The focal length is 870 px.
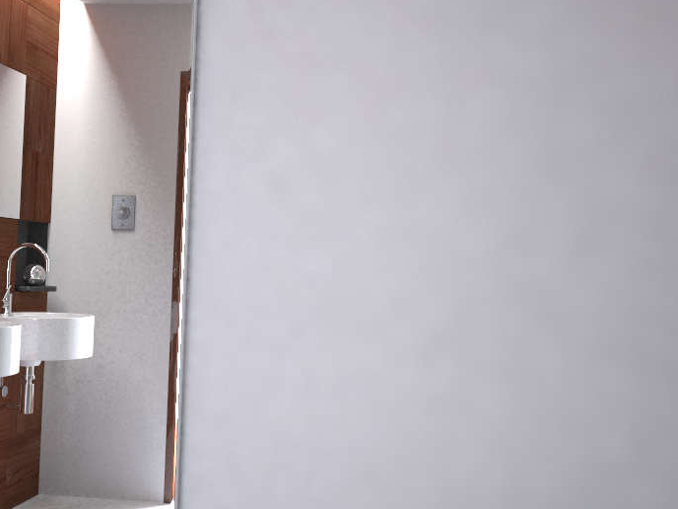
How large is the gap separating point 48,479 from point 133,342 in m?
0.28

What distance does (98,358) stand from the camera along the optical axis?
58.9 inches

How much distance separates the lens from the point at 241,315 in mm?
1485

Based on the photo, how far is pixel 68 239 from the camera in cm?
151

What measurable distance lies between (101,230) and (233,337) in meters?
0.29

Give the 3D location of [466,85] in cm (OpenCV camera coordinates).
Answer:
(21, -28, 144)

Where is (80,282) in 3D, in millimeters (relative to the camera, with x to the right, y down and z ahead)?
(-442, 48, 1500)

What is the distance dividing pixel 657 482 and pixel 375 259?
0.57 meters

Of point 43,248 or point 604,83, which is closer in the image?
point 604,83

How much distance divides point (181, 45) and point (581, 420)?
911mm

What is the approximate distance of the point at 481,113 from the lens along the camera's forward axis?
4.73ft

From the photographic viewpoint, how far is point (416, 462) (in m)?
1.44

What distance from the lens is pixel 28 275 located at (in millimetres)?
1514

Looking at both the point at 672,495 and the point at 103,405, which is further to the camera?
the point at 103,405

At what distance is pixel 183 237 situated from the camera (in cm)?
148

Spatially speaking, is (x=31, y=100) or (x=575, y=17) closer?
(x=575, y=17)

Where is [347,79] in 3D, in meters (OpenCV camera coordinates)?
(0.01, -0.30, 1.47)

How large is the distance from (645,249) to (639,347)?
6.2 inches

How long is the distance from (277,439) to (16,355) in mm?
473

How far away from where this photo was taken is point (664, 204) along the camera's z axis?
1.40 meters

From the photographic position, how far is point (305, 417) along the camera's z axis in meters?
1.47
